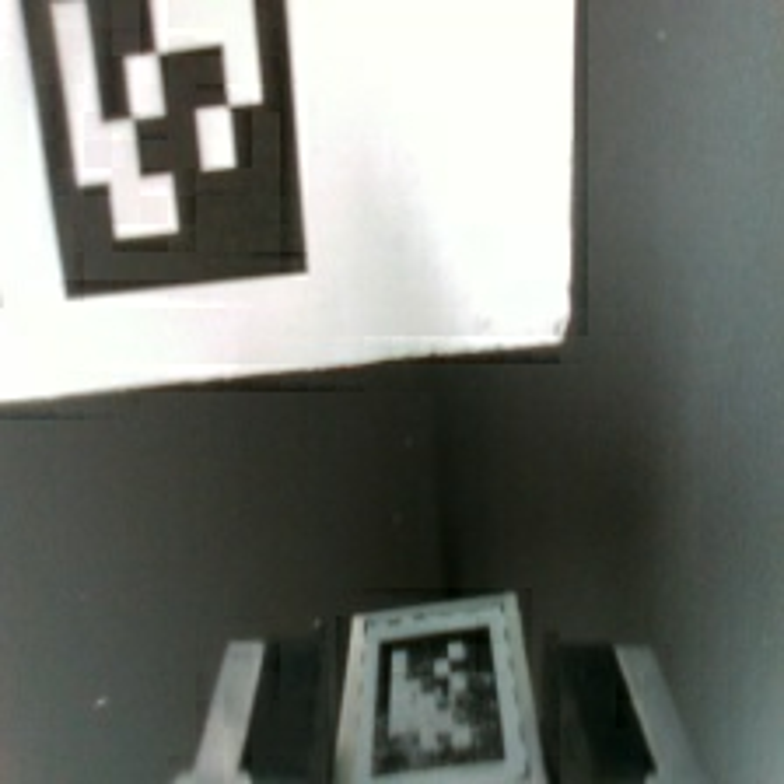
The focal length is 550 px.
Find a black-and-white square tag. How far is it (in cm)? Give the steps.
Position in the image: (169, 131)
Edges: (46, 149), (293, 123)
Span in pixels = √((293 - 46)² + (149 - 123)²) = 248 px
Actual span ≈ 4.6 cm
Distance from the camera = focal length · actual span / span in pixels = 550 · 4.6 / 248 = 10.2 cm
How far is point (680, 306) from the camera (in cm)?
10.6
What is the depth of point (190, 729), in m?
0.125
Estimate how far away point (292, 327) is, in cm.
10.8
